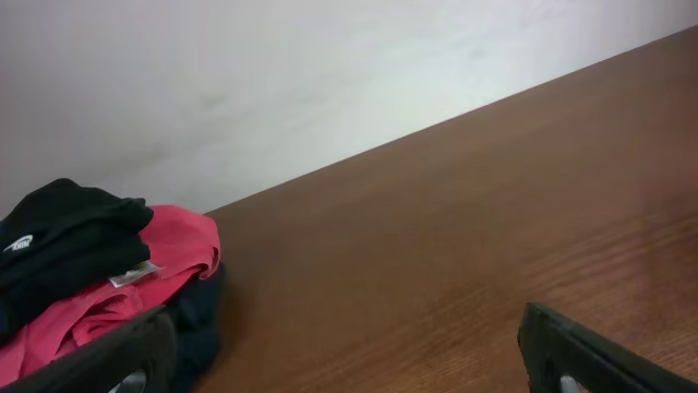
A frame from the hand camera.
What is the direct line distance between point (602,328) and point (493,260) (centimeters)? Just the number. 9.9
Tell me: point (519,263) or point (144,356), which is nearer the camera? point (144,356)
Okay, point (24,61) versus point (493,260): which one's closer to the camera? point (493,260)
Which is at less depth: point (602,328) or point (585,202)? point (602,328)
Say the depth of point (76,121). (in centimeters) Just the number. 51.1
